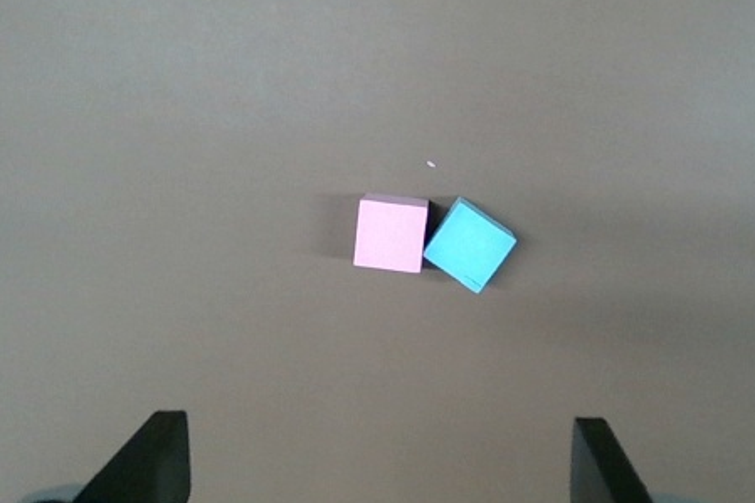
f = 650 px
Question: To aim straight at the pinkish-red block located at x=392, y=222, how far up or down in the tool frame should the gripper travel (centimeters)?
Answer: 1.0 cm up

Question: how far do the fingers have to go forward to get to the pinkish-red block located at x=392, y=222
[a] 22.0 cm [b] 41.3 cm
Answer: [b] 41.3 cm

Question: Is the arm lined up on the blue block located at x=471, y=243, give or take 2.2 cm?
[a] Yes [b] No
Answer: [b] No

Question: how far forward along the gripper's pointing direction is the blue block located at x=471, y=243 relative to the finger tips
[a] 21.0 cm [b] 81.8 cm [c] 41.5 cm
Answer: [c] 41.5 cm

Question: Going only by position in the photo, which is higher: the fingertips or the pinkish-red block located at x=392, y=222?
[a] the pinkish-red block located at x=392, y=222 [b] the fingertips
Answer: [a] the pinkish-red block located at x=392, y=222

